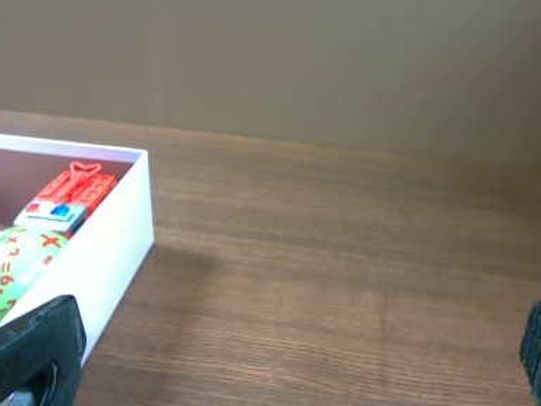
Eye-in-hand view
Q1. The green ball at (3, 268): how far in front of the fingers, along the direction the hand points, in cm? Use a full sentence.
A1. Measured along the approach axis, the fingertips are short of the green ball at (3, 268) by 12.2 centimetres.

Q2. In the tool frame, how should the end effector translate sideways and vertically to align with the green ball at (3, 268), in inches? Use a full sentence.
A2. The gripper should go 6.6 inches to the left and 3.4 inches down.

